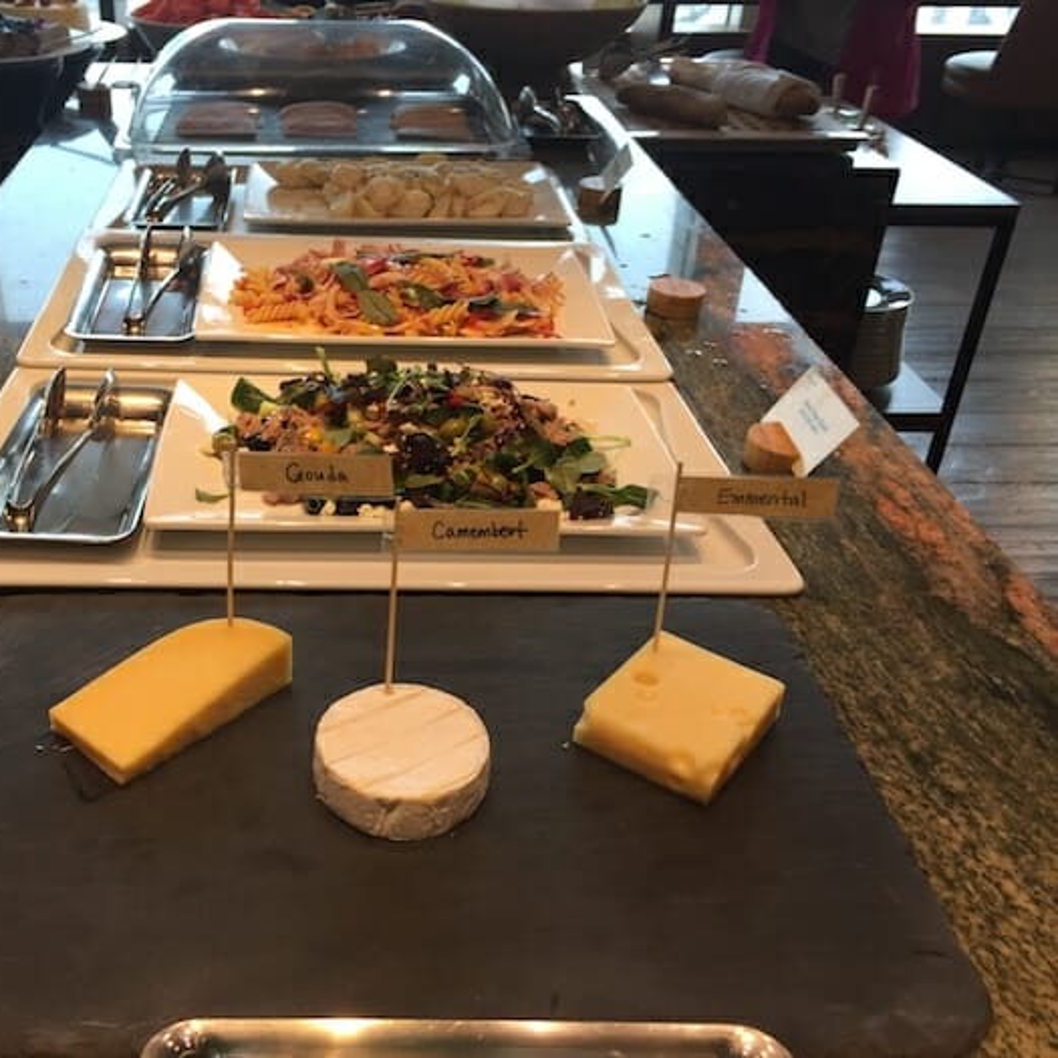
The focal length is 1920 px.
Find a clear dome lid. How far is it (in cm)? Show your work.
Position in the image: (321, 91)
Edges: (144, 87), (502, 99)
Size in the image = sqrt((502 - 144)**2 + (99 - 87)**2) = 358 px
True size ~ 42.0 cm
Distance from the camera = focal length * true size / size in the image = 1920 * 42.0 / 358 = 225.3 cm
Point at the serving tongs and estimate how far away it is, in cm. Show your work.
Position in the image: (45, 428)
Edges: (9, 529), (109, 369)
Size in the image = sqrt((109 - 9)**2 + (529 - 369)**2) = 189 px
True size ~ 12.4 cm
Distance from the camera = focal length * true size / size in the image = 1920 * 12.4 / 189 = 126.0 cm
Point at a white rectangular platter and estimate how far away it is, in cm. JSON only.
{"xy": [349, 551], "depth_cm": 122.7}
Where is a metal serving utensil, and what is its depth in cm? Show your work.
Position in the image: (35, 500)
Edges: (11, 531), (115, 375)
Size in the image = sqrt((115 - 11)**2 + (531 - 375)**2) = 187 px
True size ~ 12.1 cm
Distance from the camera = focal length * true size / size in the image = 1920 * 12.1 / 187 = 124.2 cm
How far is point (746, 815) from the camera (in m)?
1.03
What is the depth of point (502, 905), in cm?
97.8
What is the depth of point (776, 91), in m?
2.33
